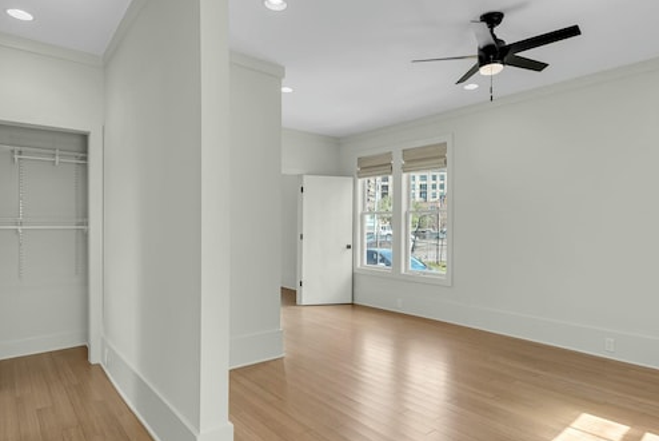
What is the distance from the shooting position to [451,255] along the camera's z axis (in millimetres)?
5373

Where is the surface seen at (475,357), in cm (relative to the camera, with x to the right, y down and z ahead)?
(139, 130, 398)

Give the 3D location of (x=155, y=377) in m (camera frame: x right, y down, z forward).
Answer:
(-1.02, 0.92, 2.52)

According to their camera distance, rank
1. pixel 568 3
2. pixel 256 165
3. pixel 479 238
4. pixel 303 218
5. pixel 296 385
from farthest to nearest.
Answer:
1. pixel 303 218
2. pixel 479 238
3. pixel 256 165
4. pixel 296 385
5. pixel 568 3

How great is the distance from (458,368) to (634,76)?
3.10 m

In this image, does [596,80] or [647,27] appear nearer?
[647,27]

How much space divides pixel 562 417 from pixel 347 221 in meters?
4.33

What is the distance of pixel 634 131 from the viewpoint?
12.5ft

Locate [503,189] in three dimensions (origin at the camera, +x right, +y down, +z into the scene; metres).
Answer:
(2.03, -0.37, 4.87)

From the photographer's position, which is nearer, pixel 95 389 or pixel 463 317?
pixel 95 389

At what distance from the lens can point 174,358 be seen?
2272mm

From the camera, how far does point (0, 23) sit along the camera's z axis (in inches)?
126

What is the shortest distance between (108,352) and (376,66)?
130 inches

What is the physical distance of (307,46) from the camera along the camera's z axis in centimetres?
345

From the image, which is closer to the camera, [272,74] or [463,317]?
[272,74]

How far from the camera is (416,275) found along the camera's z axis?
5814 mm

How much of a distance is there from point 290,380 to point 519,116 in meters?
3.71

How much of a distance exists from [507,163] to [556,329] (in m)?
1.88

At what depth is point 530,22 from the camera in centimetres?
295

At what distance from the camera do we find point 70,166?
13.5 feet

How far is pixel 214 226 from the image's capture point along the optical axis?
202 centimetres

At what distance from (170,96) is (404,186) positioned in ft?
13.8

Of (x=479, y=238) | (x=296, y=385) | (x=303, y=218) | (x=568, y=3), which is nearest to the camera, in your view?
(x=568, y=3)
